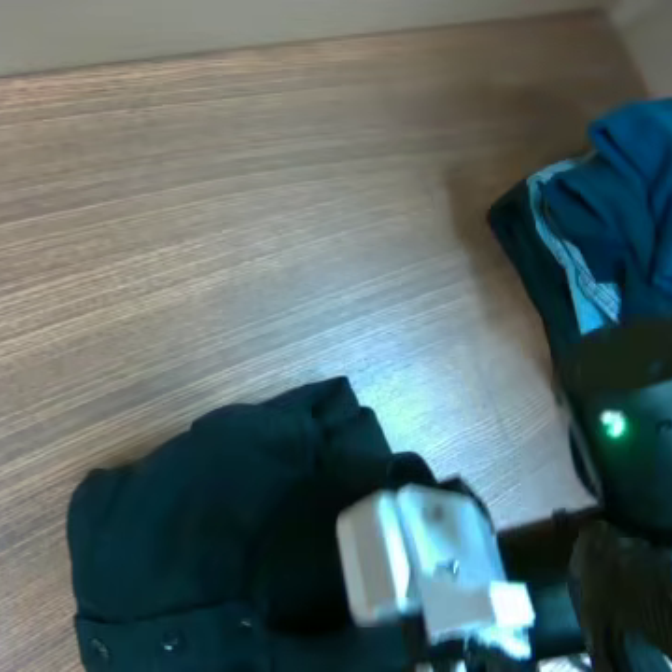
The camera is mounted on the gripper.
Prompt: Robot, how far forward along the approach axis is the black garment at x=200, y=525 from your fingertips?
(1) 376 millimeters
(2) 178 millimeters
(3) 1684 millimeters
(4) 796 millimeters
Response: 2

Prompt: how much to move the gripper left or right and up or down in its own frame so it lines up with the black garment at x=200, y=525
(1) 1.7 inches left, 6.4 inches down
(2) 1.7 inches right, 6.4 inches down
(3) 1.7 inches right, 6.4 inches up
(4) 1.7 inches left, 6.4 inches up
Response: 1

